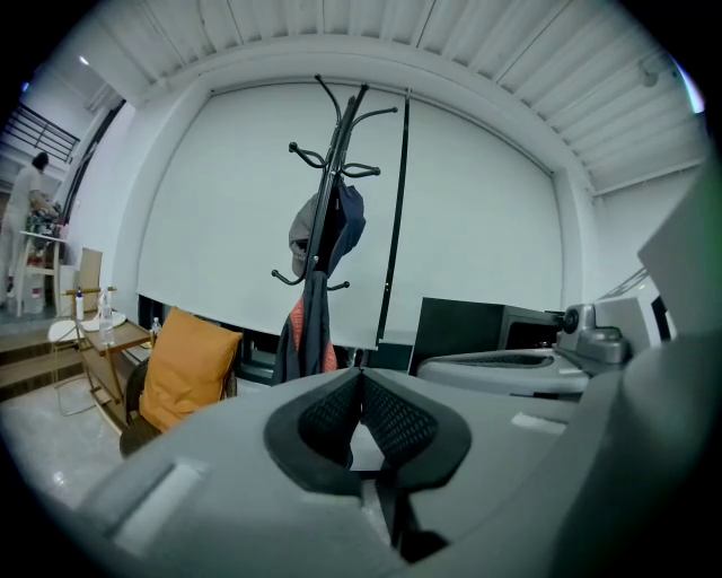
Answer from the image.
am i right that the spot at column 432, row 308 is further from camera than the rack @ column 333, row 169 yep
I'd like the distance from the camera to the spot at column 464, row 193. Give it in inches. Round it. 36in
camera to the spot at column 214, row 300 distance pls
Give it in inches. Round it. 29in
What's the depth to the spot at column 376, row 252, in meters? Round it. 0.83m
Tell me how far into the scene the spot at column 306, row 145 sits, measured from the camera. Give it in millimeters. 799mm
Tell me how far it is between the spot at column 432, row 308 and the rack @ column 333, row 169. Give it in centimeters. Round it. 55cm
